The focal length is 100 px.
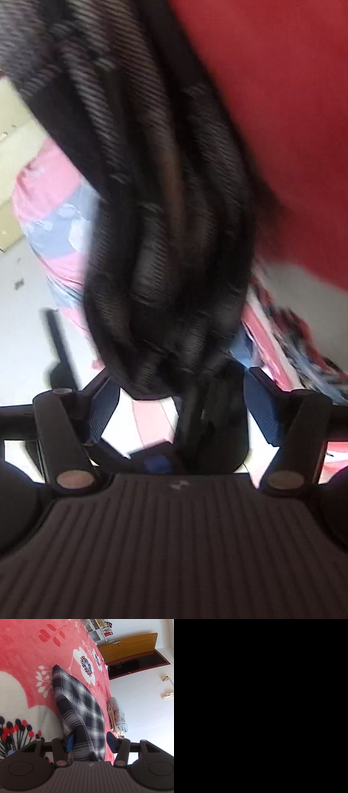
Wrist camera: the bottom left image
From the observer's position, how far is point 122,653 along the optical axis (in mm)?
2331

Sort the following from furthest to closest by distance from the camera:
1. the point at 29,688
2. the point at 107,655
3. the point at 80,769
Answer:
the point at 107,655 > the point at 29,688 > the point at 80,769

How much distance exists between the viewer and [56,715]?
8.18 inches

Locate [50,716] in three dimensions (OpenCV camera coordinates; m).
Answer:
(-0.074, 0.020, 0.190)

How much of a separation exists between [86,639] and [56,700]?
0.791 metres

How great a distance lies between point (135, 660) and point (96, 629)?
6.090 ft

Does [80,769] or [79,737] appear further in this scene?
[79,737]

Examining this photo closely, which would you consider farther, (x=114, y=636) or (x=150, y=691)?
(x=114, y=636)

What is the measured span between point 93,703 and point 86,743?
189 mm

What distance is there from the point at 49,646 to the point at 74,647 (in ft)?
0.720

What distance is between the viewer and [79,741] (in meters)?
0.134

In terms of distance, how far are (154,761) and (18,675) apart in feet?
0.685

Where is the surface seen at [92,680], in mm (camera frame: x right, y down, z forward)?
(28, -141, 543)

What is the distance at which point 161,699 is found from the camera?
1430 mm

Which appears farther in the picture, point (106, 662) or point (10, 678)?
point (106, 662)

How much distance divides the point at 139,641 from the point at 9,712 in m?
2.747

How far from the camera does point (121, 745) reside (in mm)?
82

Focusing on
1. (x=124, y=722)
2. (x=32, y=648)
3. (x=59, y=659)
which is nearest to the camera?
(x=32, y=648)

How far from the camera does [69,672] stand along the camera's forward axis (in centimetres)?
32.5

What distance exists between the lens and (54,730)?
0.187 m

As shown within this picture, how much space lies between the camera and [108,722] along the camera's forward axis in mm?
611

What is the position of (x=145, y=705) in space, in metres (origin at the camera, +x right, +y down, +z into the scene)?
(1.035, -0.014, 1.543)

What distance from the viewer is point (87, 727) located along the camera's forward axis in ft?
0.835
